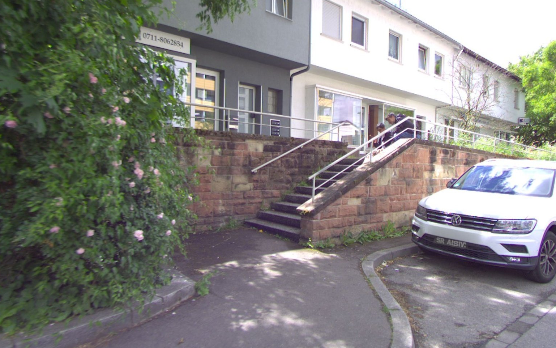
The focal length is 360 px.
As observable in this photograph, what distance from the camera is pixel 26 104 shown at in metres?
2.19

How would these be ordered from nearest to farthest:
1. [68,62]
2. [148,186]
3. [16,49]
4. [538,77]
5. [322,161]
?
[16,49]
[68,62]
[148,186]
[322,161]
[538,77]

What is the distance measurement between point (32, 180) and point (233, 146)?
454cm

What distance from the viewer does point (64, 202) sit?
247 centimetres

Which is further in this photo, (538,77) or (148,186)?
(538,77)

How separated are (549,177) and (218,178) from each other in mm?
5847

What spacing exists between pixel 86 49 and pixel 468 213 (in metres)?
4.93

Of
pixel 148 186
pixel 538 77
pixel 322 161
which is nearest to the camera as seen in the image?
pixel 148 186

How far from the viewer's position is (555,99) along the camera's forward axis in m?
22.1

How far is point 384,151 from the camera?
7142 millimetres

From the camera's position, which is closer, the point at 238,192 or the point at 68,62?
the point at 68,62

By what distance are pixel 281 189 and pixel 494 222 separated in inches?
163

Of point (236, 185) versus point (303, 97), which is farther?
point (303, 97)

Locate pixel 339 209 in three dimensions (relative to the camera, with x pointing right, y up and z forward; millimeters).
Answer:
(1043, -572, 6015)

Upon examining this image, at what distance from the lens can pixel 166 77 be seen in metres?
4.09

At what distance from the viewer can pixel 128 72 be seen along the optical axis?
12.1 ft

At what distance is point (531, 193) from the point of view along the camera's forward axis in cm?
527

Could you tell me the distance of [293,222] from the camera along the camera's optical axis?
259 inches

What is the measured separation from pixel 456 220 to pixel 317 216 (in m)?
1.99

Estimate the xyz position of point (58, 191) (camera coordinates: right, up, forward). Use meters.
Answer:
(-1.49, -0.12, 2.45)

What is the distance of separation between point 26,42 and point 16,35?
7 cm

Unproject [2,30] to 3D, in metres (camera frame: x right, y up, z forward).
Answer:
(-1.75, 0.88, 2.28)

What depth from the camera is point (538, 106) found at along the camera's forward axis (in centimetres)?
2220
